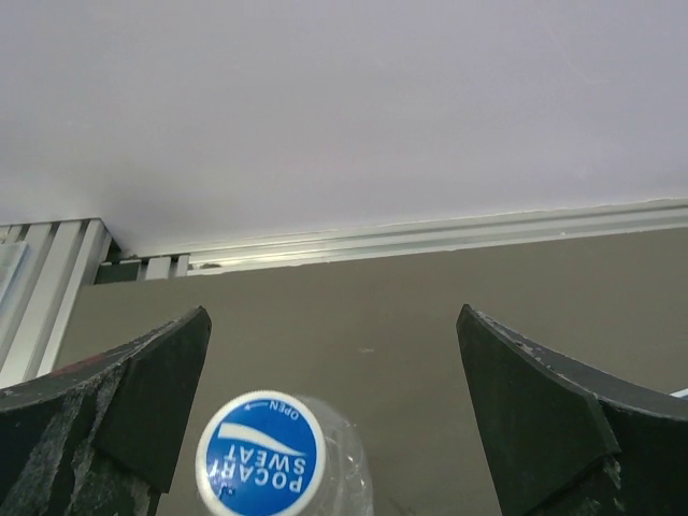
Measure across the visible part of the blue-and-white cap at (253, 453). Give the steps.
Physical size ≈ 2.8 cm
Opposite edges: (197, 453), (325, 453)
Size in pixels = 325 - 197 = 128 px
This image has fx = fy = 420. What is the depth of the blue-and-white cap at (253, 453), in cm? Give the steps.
Depth = focal length × physical size / size in pixels = 420 × 2.8 / 128 = 9.2 cm
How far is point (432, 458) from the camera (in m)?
0.288
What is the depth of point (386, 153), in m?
0.392
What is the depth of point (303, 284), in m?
0.376
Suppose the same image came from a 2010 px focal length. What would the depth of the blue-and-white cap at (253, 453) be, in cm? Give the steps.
Depth = focal length × physical size / size in pixels = 2010 × 2.8 / 128 = 44.0 cm
